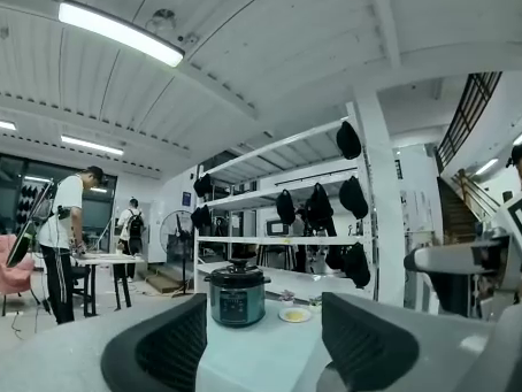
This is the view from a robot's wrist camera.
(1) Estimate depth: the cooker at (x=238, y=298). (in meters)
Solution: 0.639 m.
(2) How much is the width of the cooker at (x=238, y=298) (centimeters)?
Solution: 23.6 cm.
